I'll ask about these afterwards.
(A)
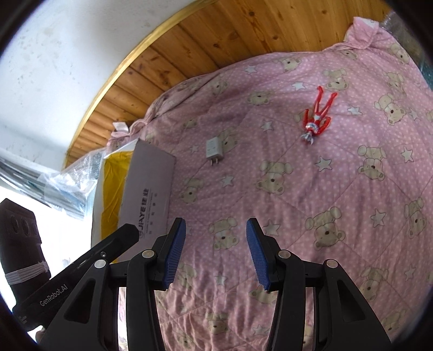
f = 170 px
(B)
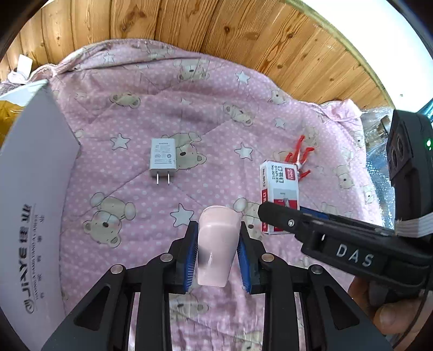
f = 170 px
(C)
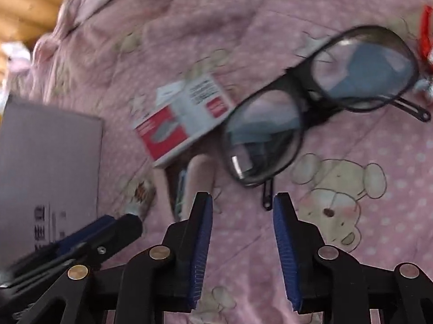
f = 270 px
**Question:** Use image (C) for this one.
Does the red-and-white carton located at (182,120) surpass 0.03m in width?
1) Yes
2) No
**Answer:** 1) Yes

